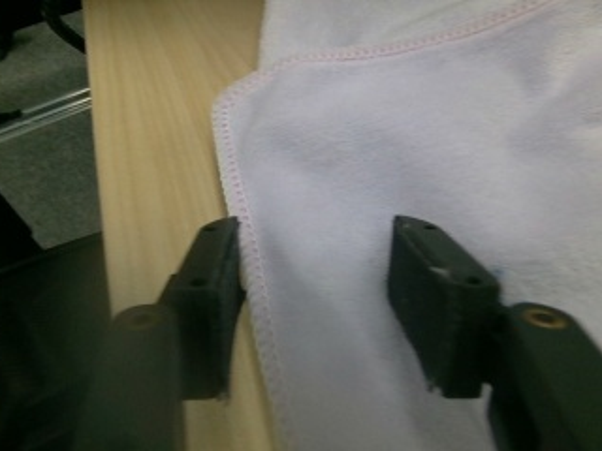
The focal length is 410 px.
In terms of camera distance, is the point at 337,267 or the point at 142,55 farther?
the point at 142,55

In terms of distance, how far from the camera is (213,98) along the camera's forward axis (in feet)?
0.589

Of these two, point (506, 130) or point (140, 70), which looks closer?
point (506, 130)

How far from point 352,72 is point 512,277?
0.301 feet

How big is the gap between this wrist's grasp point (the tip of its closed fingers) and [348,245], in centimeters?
1.0

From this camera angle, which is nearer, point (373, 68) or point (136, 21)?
point (373, 68)

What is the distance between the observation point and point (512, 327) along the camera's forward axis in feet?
0.217

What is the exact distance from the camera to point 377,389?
3.63 inches

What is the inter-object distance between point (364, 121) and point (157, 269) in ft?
0.279

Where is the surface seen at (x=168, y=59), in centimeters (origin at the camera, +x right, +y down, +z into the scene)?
(-6.5, -8.2, 19.6)

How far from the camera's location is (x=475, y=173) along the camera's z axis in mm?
122

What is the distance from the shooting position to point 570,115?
0.443ft

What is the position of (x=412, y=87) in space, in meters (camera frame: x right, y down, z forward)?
(0.039, -0.049, 0.145)

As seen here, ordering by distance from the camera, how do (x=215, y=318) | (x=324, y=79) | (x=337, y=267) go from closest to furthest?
(x=215, y=318)
(x=337, y=267)
(x=324, y=79)

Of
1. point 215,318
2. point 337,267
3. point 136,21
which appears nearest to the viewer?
point 215,318

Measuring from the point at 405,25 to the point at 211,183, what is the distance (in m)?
0.111

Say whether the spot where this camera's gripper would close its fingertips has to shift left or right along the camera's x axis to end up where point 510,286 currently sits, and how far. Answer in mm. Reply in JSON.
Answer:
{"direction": "right", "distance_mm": 48}

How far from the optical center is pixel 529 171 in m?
0.123

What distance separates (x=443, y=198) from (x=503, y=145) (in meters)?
0.030

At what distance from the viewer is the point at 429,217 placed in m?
0.116

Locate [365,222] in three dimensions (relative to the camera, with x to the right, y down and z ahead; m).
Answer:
(0.018, -0.001, 0.117)

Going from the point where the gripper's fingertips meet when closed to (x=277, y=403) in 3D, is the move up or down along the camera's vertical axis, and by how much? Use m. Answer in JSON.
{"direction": "down", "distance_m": 0.034}

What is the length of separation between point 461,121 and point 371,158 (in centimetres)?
3.4

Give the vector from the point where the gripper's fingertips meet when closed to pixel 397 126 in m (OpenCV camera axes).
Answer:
(0.028, -0.038, 0.020)

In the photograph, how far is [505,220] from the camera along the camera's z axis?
111 millimetres

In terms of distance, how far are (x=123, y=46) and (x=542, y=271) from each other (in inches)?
8.30

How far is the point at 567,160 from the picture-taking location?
4.90 inches
